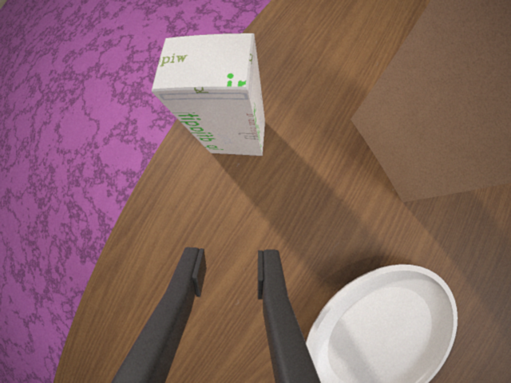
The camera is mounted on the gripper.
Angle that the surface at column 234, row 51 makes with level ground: 0°
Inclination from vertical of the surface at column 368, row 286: 68°
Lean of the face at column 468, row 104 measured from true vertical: 0°
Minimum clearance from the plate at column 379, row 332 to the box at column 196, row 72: 11cm
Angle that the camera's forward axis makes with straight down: 8°
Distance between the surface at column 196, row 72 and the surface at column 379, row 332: 21cm
